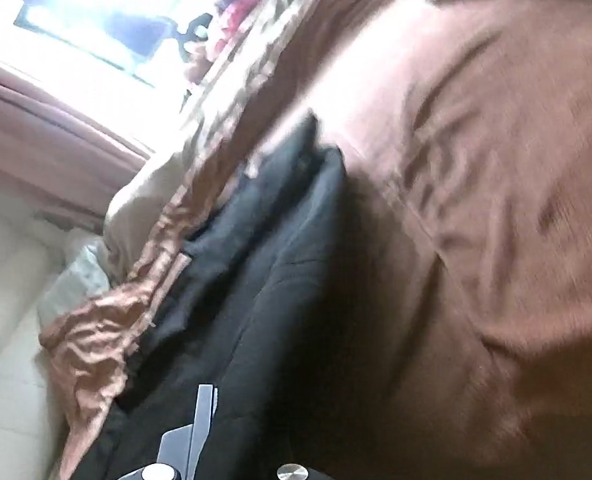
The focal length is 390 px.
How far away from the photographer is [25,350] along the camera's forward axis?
50.12 inches

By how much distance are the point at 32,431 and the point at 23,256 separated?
0.977 m

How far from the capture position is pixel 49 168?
1.733 meters

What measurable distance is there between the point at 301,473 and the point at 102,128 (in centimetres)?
190.1

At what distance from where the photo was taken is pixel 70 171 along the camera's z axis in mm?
1764

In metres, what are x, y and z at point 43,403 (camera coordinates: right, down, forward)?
(-0.887, 0.569, 1.127)

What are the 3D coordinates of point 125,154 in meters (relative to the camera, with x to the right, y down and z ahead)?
(-0.779, -0.422, 1.738)

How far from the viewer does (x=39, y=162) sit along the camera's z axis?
5.595ft

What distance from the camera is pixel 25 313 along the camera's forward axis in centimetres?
142.7

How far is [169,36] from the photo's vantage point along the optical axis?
6.184ft

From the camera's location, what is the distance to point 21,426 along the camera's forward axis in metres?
1.012

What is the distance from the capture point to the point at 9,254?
160.9 cm

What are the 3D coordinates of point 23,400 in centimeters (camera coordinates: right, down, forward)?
(-95.5, 55.3, 109.4)

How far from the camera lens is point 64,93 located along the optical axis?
1.568 m
